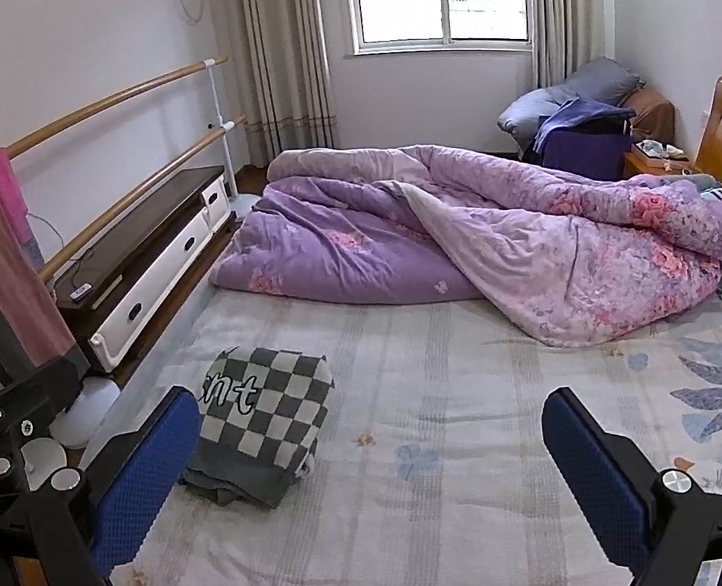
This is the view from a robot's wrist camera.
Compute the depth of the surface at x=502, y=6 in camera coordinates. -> roughly 104.4 in
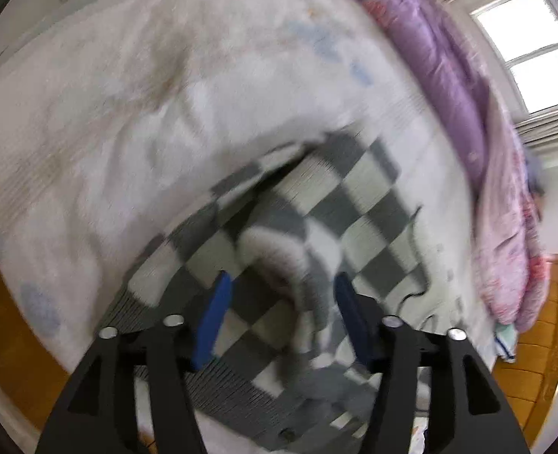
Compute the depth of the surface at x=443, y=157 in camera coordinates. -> roughly 17.9 in
